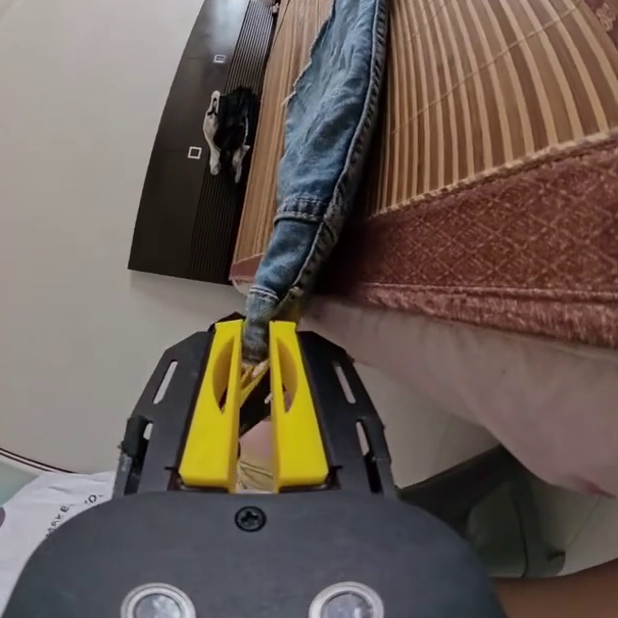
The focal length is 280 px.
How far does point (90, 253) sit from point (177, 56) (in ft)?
6.65

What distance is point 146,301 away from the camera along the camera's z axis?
208.4 cm

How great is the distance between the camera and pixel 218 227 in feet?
6.51

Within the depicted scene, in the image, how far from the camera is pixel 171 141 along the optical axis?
6.123ft

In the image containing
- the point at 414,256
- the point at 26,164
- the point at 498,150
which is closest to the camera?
the point at 498,150

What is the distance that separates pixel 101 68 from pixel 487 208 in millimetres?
3322

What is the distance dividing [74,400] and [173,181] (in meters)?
2.16

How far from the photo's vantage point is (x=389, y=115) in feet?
0.97

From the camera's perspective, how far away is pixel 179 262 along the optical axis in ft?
6.62

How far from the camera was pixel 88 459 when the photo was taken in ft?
6.71

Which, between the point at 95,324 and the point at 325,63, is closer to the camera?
the point at 325,63

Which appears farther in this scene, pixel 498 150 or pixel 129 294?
pixel 129 294

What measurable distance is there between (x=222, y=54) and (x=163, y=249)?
6.053ft

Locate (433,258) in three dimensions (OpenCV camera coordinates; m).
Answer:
(0.108, -0.041, 0.235)

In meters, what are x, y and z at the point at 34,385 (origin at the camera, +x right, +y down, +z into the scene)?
(-2.510, 0.778, 1.805)

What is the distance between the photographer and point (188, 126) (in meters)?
1.86

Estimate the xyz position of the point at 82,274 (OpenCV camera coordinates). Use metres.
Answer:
(-1.871, -0.275, 1.876)

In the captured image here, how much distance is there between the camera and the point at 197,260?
79.93 inches

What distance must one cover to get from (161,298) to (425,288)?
2276mm

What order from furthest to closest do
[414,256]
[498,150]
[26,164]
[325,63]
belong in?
[26,164] > [325,63] > [414,256] > [498,150]

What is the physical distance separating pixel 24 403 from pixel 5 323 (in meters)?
0.83

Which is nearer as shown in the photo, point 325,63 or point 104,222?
point 325,63

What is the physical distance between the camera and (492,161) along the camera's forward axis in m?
0.17
